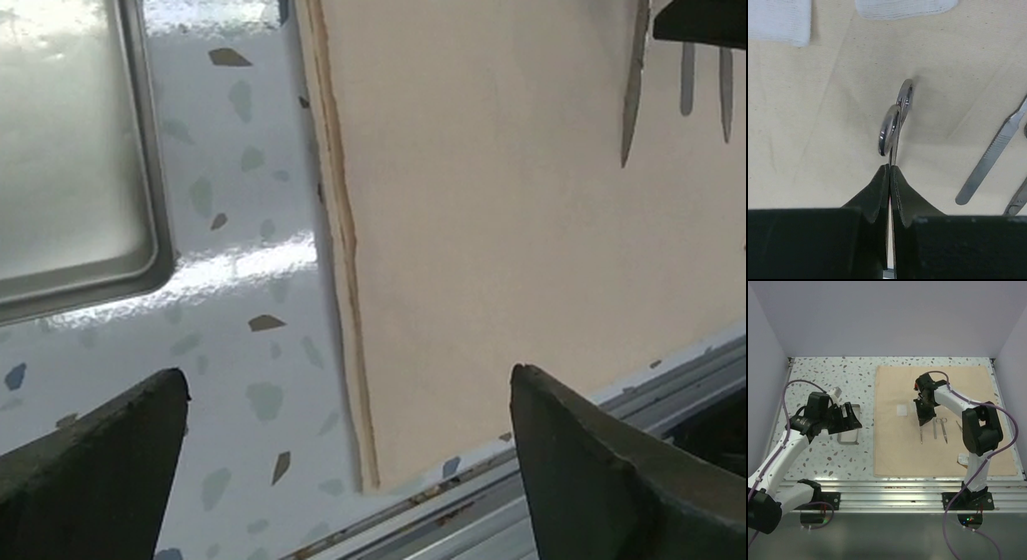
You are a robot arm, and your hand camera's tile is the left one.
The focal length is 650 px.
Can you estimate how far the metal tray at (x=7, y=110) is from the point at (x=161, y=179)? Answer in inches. They're about 2.4 in apart.
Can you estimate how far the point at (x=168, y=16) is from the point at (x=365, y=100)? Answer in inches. They're about 3.6 in apart.
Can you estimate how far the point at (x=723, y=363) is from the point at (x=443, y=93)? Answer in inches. They're about 14.2 in apart.
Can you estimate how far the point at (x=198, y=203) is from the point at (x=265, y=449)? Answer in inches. They're about 4.9 in apart.
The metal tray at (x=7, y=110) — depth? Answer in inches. Its depth is about 9.3 in.
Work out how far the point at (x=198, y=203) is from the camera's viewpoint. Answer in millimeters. 279 mm or so.
